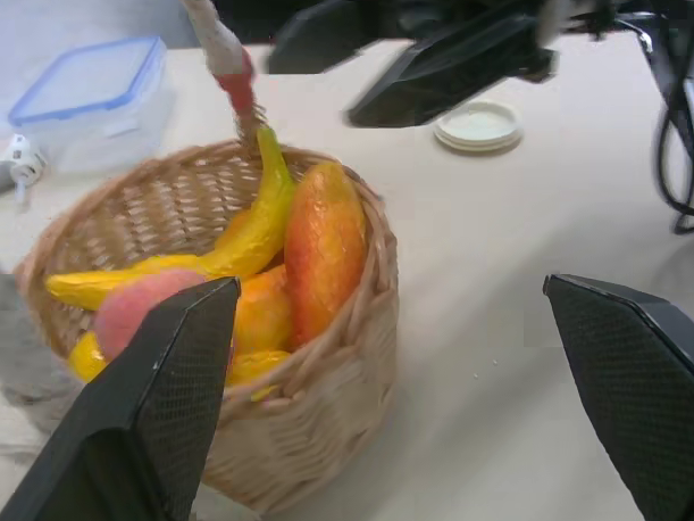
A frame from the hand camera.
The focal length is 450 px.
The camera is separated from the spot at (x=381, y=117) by 0.140 meters.
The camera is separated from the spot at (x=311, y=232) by 0.203 meters.
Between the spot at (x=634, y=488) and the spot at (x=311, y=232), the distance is 0.153 meters.
